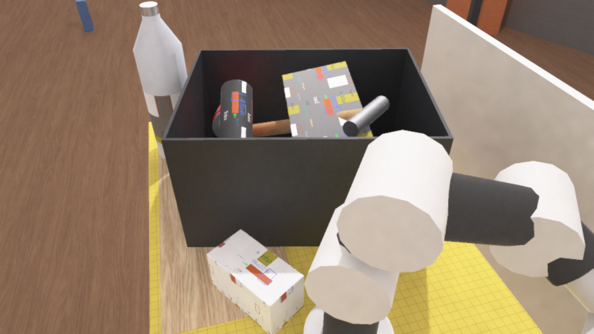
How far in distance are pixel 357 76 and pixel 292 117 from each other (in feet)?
0.69

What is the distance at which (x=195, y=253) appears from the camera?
2.369 ft

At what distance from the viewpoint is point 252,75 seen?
859 millimetres

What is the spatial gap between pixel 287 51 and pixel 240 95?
17.7cm

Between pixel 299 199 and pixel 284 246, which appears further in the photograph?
pixel 284 246

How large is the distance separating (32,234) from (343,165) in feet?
5.30

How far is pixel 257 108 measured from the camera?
2.969ft

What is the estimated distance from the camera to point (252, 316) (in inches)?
24.39

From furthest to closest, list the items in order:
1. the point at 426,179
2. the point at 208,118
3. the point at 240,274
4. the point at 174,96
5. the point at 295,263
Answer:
1. the point at 208,118
2. the point at 174,96
3. the point at 295,263
4. the point at 240,274
5. the point at 426,179

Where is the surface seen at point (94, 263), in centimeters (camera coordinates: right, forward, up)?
(-75.9, 163.2, -36.2)

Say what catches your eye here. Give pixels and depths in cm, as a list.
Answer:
- box (256, 281): 59.0 cm
- can (236, 110): 68.8 cm
- bottle (159, 68): 78.7 cm

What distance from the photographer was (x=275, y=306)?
1.873ft

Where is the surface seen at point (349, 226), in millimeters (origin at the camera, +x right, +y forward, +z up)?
(46, 384, -53)

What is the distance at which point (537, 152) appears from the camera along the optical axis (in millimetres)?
810

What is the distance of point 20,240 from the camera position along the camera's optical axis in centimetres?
172.2

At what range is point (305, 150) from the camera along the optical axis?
1.991ft

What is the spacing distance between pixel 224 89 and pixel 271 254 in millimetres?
281
